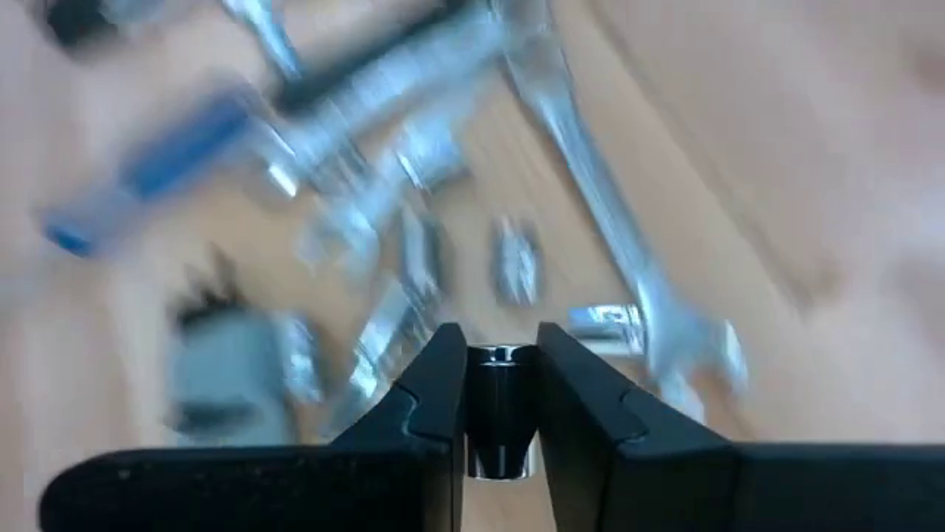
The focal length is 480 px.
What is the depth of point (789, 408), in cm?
14.1
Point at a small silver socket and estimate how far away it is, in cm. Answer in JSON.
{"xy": [495, 399], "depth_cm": 9.1}
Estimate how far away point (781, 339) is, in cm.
14.6
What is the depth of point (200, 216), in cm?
19.6
